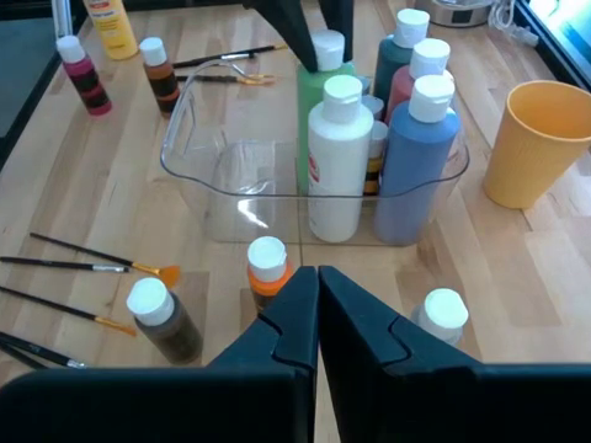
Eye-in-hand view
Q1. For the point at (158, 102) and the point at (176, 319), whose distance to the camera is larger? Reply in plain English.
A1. From the camera's viewpoint, the farther of the point at (158, 102) and the point at (176, 319) is the point at (158, 102).

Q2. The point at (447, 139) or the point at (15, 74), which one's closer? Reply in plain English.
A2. Of the point at (15, 74) and the point at (447, 139), the one in front from the camera's view is the point at (447, 139).

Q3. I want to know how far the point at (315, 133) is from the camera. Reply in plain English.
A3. The estimated depth of the point at (315, 133) from the camera is 295 millimetres.

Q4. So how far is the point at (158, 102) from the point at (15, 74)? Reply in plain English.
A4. Taking depth into account, the point at (158, 102) and the point at (15, 74) are 2105 millimetres apart.

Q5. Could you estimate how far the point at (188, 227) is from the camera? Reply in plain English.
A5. The point at (188, 227) lies at roughly 418 millimetres from the camera.

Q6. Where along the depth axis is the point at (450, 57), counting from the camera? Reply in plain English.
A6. The point at (450, 57) has a depth from the camera of 579 millimetres.

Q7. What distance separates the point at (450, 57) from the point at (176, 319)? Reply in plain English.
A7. Straight-line distance, the point at (450, 57) to the point at (176, 319): 531 millimetres.

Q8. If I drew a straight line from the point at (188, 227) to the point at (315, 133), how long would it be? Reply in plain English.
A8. The distance from the point at (188, 227) to the point at (315, 133) is 191 millimetres.

